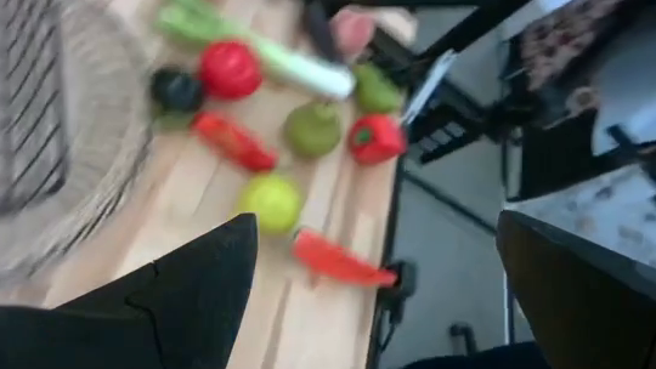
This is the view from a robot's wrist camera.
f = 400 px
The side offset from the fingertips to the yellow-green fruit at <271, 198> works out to 9.0 cm to the left.
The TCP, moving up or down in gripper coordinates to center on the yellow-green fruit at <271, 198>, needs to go 13.5 cm down.
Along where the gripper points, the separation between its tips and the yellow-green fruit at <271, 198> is 30.6 cm.
